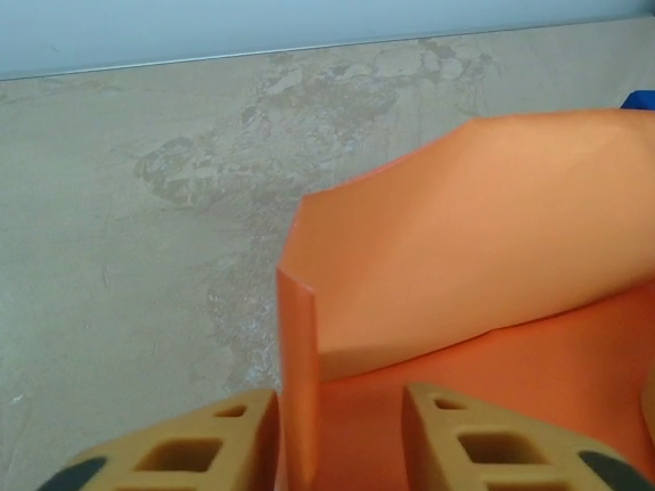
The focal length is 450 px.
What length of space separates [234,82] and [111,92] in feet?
0.371

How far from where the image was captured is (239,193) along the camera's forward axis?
0.347 metres

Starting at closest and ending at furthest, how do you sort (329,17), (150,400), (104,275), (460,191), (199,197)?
(460,191)
(150,400)
(104,275)
(199,197)
(329,17)

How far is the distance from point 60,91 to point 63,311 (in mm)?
236

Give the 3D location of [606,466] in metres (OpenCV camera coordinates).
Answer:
(0.038, 0.030, 0.060)

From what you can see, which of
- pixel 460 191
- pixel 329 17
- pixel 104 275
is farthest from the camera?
pixel 329 17

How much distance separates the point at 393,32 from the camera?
0.561 metres

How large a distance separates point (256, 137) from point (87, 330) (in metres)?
0.204

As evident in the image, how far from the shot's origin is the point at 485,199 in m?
0.108

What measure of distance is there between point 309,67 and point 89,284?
0.976ft

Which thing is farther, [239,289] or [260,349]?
[239,289]

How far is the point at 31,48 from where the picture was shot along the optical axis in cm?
46.0

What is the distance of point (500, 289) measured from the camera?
4.61 inches

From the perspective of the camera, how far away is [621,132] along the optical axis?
0.111 meters

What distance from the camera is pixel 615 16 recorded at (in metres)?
0.649

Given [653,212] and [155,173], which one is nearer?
[653,212]

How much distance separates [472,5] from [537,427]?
2.030ft

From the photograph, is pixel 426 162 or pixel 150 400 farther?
pixel 150 400

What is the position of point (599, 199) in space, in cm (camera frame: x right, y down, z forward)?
(7.2, -1.2, 11.5)

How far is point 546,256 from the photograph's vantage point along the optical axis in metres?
0.117

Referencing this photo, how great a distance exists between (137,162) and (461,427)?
13.87 inches

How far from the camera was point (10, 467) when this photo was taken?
0.228 m

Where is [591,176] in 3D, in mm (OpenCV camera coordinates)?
(68, -18, 113)
